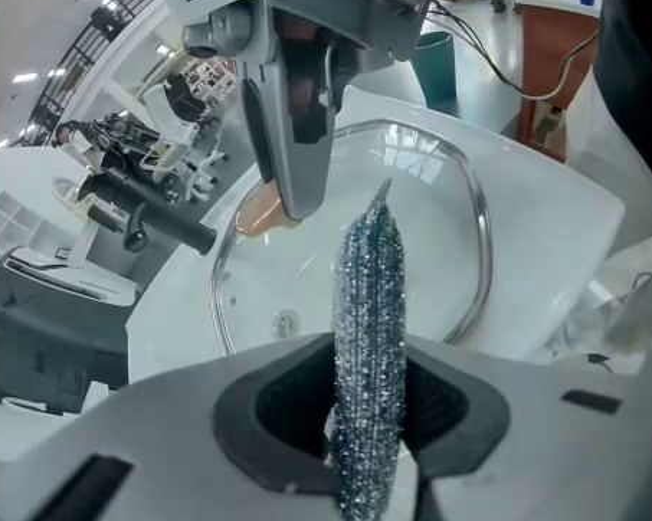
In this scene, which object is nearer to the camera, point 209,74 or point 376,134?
point 376,134

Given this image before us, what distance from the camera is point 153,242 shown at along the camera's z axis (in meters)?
2.217

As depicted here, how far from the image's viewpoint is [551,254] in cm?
10.3

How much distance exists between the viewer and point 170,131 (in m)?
1.418

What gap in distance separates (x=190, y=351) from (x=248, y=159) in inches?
74.72

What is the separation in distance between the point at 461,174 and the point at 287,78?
6.52 inches

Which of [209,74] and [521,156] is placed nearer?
[521,156]

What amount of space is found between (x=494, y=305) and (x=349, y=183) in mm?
192

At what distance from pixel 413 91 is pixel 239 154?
1.689 metres

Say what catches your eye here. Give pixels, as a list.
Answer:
- steel scrubber (370, 285)

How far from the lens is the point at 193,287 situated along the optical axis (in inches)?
12.76

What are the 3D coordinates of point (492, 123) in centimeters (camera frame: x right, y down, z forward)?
(75.7, -60.6, 67.0)

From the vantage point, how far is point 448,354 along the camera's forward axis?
76 mm

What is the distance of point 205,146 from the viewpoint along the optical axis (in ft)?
8.237

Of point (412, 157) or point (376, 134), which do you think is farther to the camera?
point (376, 134)

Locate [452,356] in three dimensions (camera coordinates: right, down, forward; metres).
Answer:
(0.048, 0.040, 0.074)

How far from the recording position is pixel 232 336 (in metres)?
0.220

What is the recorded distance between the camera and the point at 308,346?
0.091 metres
